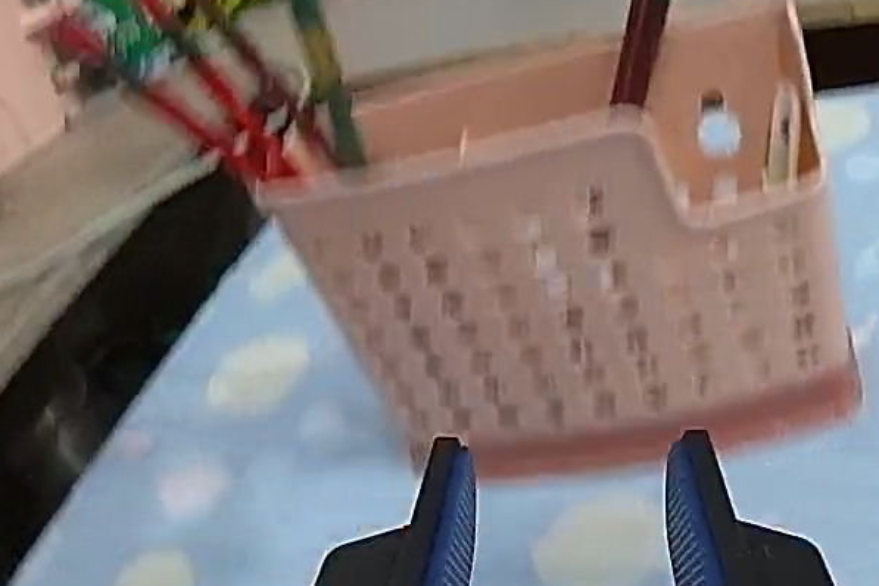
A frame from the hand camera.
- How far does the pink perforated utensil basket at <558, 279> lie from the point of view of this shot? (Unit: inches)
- 11.8in.
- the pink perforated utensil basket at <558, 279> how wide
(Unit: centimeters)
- 17.7cm.
